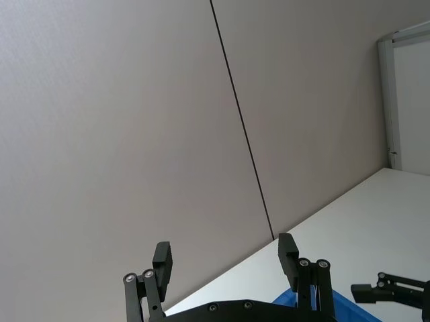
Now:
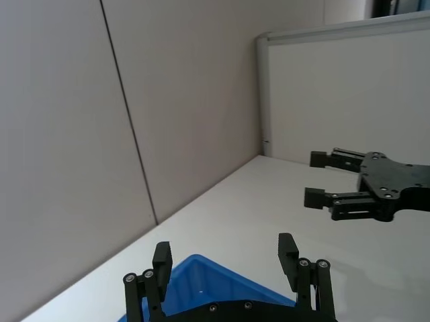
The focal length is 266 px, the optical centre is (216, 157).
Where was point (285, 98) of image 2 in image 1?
[417, 104]
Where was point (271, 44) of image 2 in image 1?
[397, 46]
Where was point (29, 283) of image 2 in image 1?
[175, 279]
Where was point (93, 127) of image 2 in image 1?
[218, 154]
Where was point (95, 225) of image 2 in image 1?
[221, 237]
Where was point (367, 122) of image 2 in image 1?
out of view
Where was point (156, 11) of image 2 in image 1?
[268, 43]
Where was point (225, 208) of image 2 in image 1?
[344, 228]
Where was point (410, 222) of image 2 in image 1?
out of view
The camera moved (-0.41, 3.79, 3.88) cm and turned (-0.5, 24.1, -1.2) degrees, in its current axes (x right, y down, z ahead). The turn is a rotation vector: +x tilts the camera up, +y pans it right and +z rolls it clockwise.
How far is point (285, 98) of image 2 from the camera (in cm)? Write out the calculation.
Match in image 1: (417, 104)
Lens distortion: small
With the camera's turn undone = (417, 104) rotated by (0.5, -24.1, 1.2) degrees = (278, 114)
Disparity in y = 114 − 98 = 16 px
Pixels from centre = 114 − 157 = -43 px
Depth = (focal length × move down − pixels from centre × move ahead) / disparity = (266 × 3.79 − (-43) × 3.88) / 16 = (1008.14 − (-166.84)) / 16 = 1174.98 / 16 = 73.4 cm
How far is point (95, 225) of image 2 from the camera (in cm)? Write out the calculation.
Match in image 1: (221, 237)
Lens distortion: small
With the camera's turn undone = (221, 237) rotated by (0.5, -24.1, 1.2) degrees = (101, 240)
Disparity in y = 240 − 225 = 15 px
Pixels from centre = 240 − 157 = 83 px
Depth = (focal length × move down − pixels from centre × move ahead) / disparity = (266 × 3.79 − 83 × 3.88) / 15 = (1008.14 − 322.04) / 15 = 686.1 / 15 = 45.7 cm
